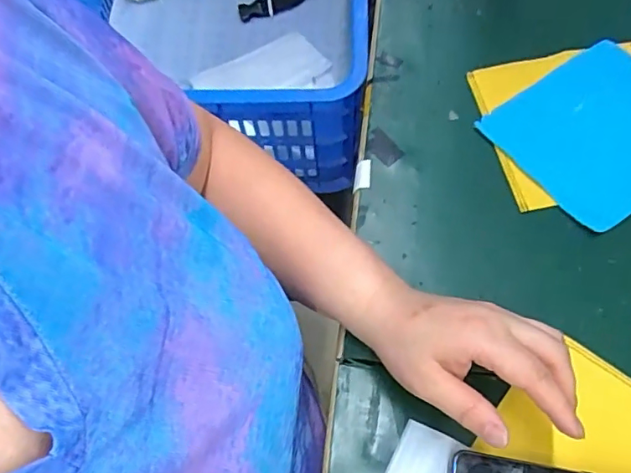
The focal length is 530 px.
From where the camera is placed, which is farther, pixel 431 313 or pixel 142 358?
pixel 431 313

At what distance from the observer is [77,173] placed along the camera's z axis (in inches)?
8.56

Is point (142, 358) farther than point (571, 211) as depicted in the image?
No

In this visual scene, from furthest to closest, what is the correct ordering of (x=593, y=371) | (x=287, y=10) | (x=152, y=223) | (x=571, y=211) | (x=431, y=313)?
(x=287, y=10), (x=571, y=211), (x=593, y=371), (x=431, y=313), (x=152, y=223)

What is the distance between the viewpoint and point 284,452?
28.6 centimetres

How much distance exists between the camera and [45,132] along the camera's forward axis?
209 millimetres

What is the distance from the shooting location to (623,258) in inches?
16.46

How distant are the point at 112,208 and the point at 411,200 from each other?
281 mm

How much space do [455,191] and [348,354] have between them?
0.169m

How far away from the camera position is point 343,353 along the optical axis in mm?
391

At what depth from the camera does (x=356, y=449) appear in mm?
356

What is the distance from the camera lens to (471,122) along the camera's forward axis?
48.4 centimetres

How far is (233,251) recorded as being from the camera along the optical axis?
285mm

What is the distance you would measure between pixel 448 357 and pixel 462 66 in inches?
12.40

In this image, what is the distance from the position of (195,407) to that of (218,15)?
78.4 cm

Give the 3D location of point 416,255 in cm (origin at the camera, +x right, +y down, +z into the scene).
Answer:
(8.3, 1.7, 42.9)

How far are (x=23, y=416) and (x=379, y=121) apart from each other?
0.388 m

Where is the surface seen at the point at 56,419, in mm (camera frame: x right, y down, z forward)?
(-92, 66, 184)

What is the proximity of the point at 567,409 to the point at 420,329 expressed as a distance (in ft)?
0.309

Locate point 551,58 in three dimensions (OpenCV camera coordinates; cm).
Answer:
(22.2, -16.4, 51.1)

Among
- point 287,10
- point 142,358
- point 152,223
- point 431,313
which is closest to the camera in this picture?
point 142,358

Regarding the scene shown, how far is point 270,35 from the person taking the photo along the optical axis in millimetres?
837

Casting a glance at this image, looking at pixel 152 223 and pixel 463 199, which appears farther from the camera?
pixel 463 199
